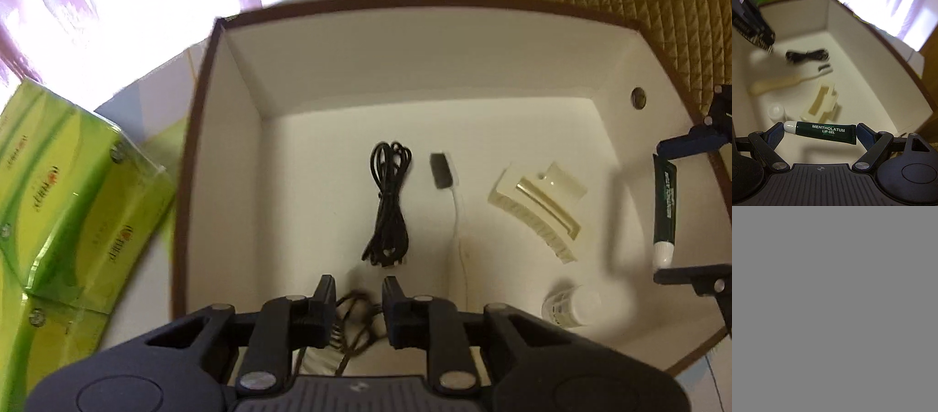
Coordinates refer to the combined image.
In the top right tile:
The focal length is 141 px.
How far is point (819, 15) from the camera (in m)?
0.332
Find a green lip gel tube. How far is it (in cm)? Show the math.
Position in the image: (825, 131)
Edges: (784, 130), (856, 135)
Size in pixels = sqrt((856 - 784)^2 + (135 - 130)^2) = 72 px
True size: about 7.1 cm
Distance = focal length * true size / size in pixels = 141 * 7.1 / 72 = 13.9 cm
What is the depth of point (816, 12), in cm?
31.9
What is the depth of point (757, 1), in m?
0.330
